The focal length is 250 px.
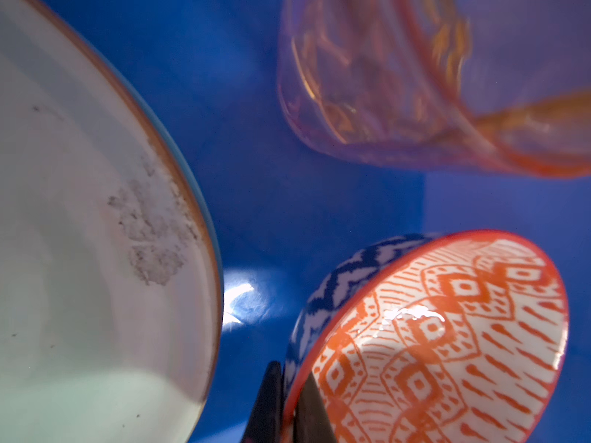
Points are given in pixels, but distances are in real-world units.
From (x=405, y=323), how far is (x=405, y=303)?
0.45 inches

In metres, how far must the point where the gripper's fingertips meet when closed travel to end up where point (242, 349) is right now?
0.053

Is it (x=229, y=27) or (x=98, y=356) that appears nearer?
(x=98, y=356)

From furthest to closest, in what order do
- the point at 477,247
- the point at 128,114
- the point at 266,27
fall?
the point at 266,27
the point at 477,247
the point at 128,114

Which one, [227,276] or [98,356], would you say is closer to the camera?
[98,356]

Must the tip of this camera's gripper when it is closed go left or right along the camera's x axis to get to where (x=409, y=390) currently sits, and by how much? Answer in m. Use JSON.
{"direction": "right", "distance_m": 0.062}

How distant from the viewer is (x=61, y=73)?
0.200ft

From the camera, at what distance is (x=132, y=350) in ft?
0.281

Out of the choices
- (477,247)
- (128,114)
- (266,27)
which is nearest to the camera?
(128,114)

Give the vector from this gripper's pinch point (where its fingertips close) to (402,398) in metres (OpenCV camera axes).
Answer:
(0.058, 0.030, 0.033)

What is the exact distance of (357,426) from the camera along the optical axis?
120 mm

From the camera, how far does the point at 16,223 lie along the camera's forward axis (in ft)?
0.232

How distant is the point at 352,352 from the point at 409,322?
0.103ft

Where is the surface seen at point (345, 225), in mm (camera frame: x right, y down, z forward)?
(28, 3, 143)

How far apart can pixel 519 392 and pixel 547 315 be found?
0.038 meters

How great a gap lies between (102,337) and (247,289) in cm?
6.3

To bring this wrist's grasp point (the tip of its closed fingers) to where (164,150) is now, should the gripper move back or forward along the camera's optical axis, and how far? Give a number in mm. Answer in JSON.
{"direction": "back", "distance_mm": 23}

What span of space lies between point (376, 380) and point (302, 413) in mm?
80

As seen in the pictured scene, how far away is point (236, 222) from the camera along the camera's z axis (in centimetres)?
12.1

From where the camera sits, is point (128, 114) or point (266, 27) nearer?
point (128, 114)

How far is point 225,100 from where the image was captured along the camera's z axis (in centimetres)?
10.9

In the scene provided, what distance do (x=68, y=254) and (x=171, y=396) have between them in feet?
0.193

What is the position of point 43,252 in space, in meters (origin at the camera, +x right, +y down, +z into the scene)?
(-0.078, 0.009, 0.074)

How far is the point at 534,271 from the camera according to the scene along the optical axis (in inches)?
3.50

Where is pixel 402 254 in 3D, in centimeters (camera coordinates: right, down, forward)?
(3.0, 0.9, 7.1)

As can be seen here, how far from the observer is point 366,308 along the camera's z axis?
120 mm

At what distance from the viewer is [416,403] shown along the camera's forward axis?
12.4 cm
